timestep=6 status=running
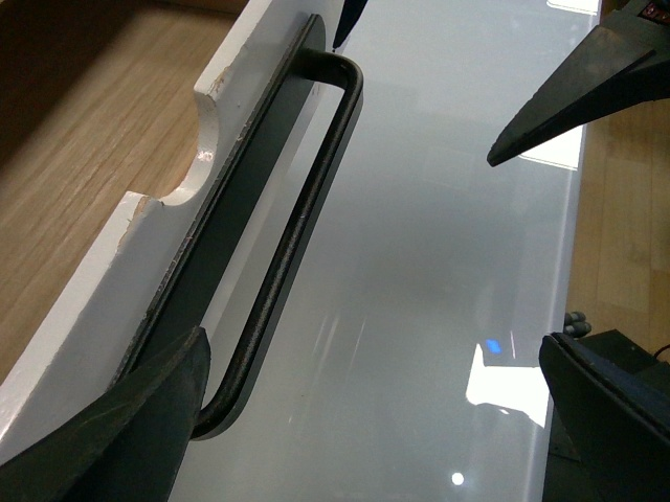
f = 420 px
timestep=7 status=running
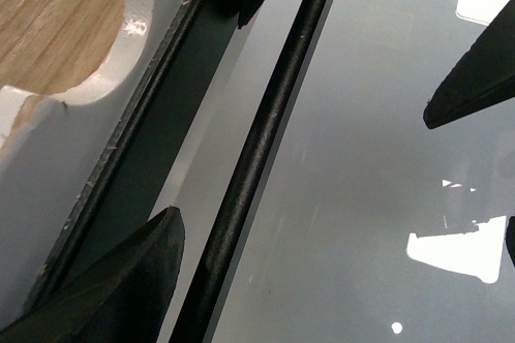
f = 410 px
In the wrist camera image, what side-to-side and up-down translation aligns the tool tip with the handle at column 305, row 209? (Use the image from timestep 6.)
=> Left 1.9 centimeters, then up 1.1 centimeters
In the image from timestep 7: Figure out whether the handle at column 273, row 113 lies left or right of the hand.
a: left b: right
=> a
